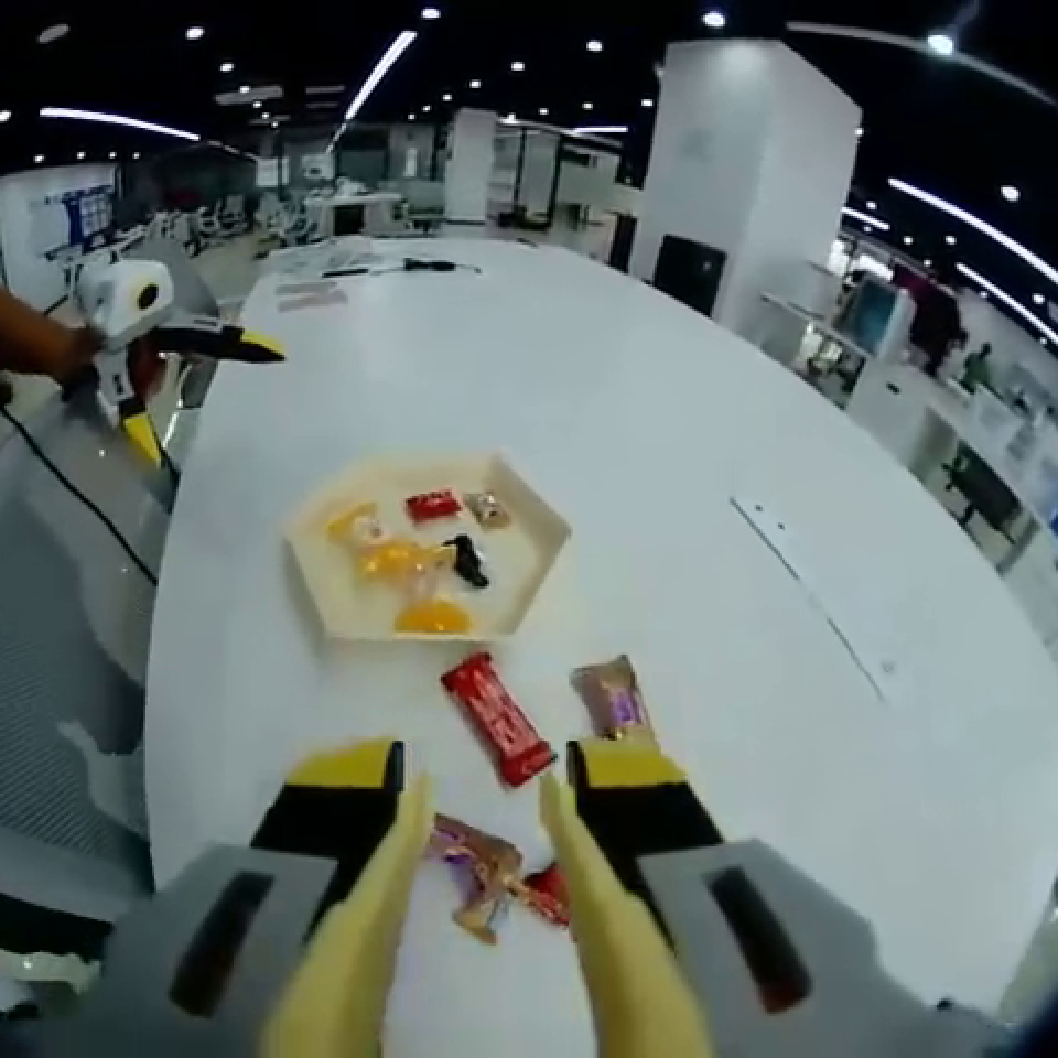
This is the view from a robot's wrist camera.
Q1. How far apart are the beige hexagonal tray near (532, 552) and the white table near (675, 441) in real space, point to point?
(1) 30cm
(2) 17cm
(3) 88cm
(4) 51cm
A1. 1

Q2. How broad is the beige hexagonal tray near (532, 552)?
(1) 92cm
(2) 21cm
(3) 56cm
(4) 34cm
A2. 2

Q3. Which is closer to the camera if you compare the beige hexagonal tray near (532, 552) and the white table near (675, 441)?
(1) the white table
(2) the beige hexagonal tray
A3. 2

